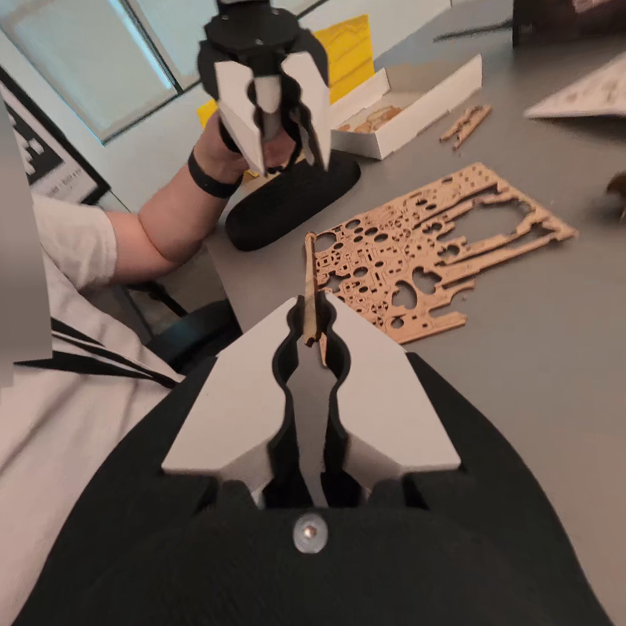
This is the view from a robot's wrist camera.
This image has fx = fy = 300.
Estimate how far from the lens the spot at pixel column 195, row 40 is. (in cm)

Roughly 225.5 cm from the viewpoint.

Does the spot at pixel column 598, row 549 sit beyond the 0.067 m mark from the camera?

yes

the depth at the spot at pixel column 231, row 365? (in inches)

Somewhere near 3.6 in.

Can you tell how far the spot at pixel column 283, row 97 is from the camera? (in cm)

Depth: 25.6 cm.

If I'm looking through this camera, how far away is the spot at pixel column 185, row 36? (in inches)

87.5 in or so.

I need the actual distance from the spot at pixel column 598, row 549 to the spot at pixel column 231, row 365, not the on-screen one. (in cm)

Around 15.4 cm, point to point.

